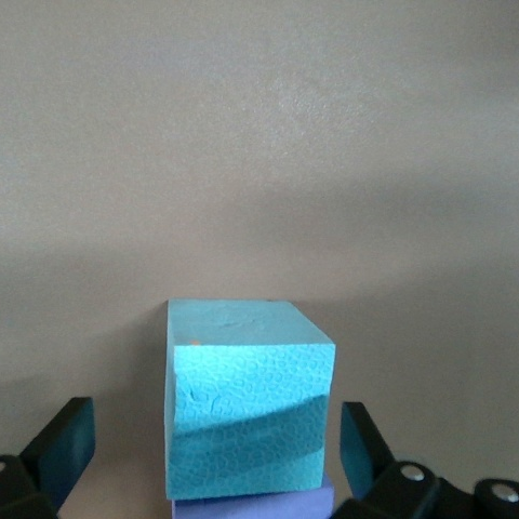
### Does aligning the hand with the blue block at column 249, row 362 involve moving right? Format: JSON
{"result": true}

